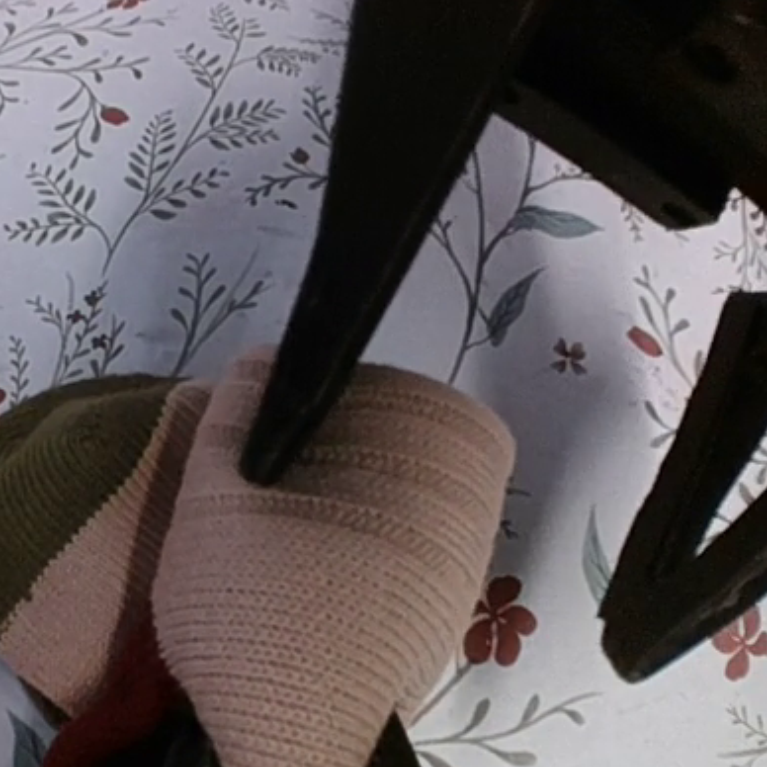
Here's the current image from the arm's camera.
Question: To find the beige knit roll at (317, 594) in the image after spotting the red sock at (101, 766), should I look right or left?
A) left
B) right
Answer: B

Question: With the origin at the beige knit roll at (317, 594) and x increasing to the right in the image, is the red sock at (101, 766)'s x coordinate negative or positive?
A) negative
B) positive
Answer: A

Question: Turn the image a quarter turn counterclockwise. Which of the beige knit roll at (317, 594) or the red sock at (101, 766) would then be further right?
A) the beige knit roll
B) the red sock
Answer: B

